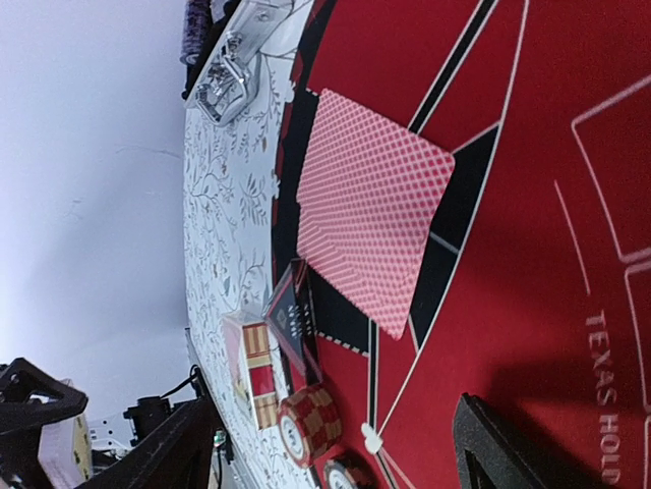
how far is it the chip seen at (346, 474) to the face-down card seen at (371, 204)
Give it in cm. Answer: 13.5
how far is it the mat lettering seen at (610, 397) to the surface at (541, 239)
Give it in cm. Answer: 4.5
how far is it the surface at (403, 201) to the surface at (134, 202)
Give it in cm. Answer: 59.9
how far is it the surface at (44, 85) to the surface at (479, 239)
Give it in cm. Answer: 67.2
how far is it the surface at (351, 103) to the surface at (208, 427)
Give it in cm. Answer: 13.4
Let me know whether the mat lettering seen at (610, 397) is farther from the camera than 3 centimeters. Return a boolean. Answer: True
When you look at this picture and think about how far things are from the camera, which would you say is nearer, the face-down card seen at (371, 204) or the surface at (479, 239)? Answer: surface at (479, 239)
